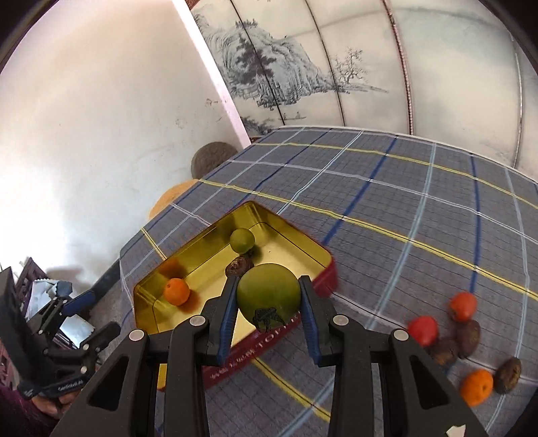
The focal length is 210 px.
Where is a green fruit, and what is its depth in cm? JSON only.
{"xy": [268, 290], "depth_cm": 9.5}
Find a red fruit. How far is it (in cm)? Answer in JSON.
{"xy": [423, 328], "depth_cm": 12.8}
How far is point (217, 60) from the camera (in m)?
1.236
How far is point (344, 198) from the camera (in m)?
0.320
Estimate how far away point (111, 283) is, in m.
1.449
